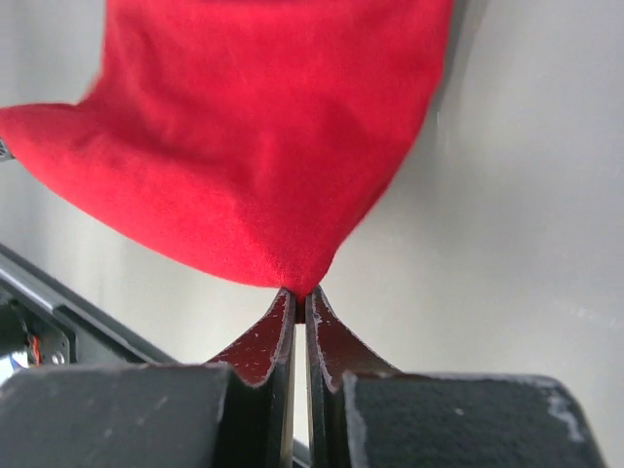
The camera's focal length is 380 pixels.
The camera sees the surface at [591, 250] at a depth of 18.1 centimetres.
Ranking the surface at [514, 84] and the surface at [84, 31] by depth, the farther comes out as the surface at [84, 31].
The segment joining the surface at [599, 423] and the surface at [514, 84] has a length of 17.8 centimetres.
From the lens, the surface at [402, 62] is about 18.6 centimetres away.
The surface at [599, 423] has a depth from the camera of 19.5 centimetres.
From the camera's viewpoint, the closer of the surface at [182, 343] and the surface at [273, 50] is the surface at [273, 50].
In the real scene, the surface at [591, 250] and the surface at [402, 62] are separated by 12.8 centimetres, point to point.
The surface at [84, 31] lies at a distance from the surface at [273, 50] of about 21.4 centimetres.
